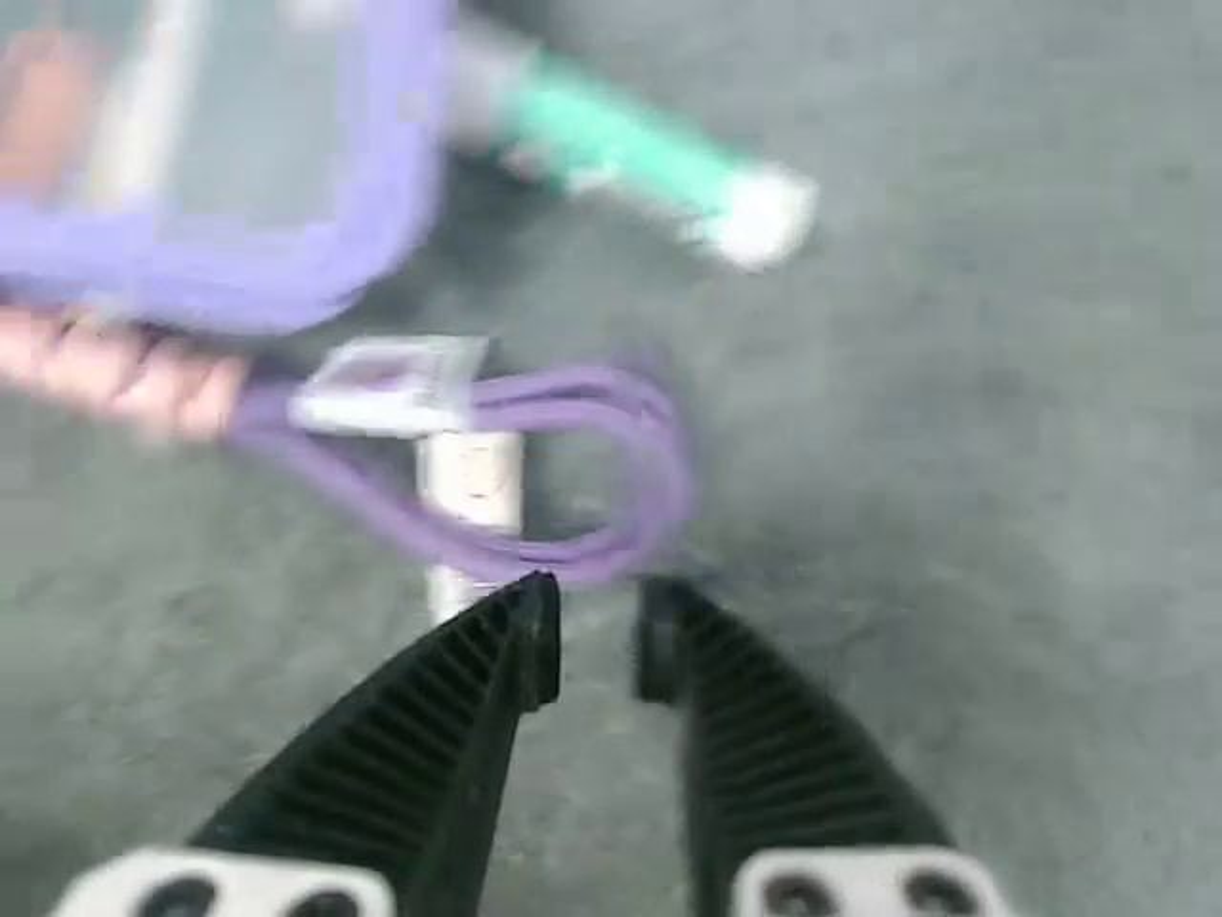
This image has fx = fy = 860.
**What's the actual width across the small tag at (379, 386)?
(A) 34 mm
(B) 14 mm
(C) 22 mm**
A

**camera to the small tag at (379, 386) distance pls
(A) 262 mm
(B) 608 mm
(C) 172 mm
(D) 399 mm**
C

